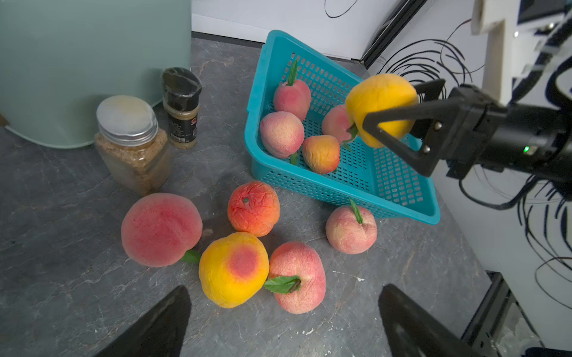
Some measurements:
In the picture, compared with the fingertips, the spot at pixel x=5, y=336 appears lower.
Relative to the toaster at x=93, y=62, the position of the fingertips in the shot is lower.
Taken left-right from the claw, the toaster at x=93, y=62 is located 18 cm to the left.
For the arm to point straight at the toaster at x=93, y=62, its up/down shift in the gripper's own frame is 10 cm up.
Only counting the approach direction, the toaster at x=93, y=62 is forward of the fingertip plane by 15 cm.
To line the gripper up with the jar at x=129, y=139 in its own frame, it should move 13 cm to the left and 4 cm up.
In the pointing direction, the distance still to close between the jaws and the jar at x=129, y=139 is 11 cm.
